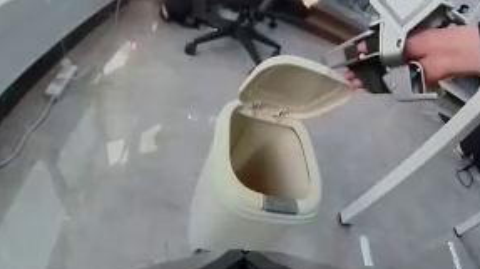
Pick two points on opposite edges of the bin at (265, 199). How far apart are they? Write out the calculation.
Real size ≈ 22.3 cm
Edge pixels: (213, 143), (318, 172)
Apparent size = sqrt((318 - 213)^2 + (172 - 143)^2) = 109 px
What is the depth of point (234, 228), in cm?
46.2
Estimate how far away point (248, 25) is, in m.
1.396
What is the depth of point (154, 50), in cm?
125.6
